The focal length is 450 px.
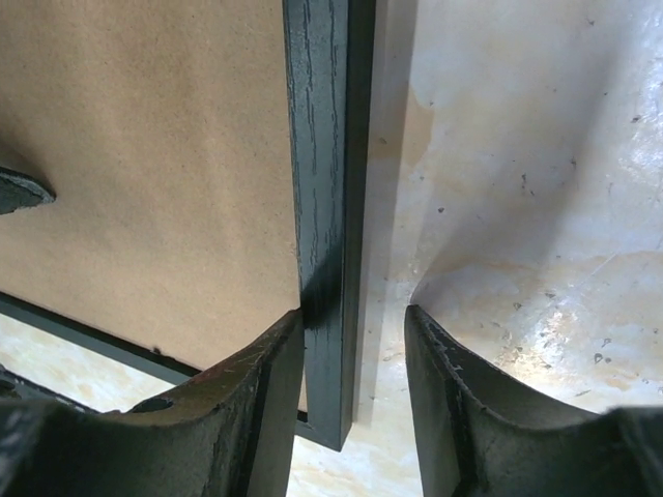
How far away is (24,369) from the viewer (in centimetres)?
36.4

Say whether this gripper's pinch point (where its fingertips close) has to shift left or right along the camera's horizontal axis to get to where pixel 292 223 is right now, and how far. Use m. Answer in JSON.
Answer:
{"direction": "left", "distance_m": 0.019}

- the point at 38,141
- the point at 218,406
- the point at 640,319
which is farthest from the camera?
the point at 38,141

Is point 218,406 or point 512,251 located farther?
point 512,251

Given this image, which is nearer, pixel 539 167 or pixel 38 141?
pixel 539 167

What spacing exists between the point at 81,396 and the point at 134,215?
251 millimetres

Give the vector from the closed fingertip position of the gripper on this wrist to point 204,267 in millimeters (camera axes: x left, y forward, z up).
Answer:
(53, 16, 15)

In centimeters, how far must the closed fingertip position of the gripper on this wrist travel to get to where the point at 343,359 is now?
2.0

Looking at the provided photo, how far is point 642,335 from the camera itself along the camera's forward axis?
0.12m

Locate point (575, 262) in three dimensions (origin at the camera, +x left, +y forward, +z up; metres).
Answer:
(-0.064, 0.112, -0.004)

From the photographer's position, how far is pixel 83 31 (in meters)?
0.12

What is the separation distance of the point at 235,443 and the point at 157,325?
0.494ft

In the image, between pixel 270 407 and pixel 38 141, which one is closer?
pixel 270 407

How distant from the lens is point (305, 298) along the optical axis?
0.476ft

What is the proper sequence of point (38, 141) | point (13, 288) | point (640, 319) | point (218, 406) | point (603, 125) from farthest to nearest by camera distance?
point (13, 288) → point (38, 141) → point (640, 319) → point (603, 125) → point (218, 406)

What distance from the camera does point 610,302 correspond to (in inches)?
4.49

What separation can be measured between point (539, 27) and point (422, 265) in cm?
7.0

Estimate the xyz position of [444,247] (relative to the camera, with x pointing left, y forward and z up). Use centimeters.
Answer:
(-3.3, 12.7, 0.0)

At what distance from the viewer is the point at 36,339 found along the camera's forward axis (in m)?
0.31

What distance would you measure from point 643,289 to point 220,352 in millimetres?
159

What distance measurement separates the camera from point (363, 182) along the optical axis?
0.402 ft

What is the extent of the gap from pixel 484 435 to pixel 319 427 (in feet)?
0.49

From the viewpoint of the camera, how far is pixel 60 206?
7.10 inches

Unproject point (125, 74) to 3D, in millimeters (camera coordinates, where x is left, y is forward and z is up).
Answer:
(56, 126, 48)

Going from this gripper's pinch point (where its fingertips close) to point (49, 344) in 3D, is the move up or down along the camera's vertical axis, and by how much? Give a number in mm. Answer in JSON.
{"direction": "down", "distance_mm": 42}

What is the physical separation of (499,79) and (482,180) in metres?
0.03

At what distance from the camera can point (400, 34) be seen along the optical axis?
0.321 feet
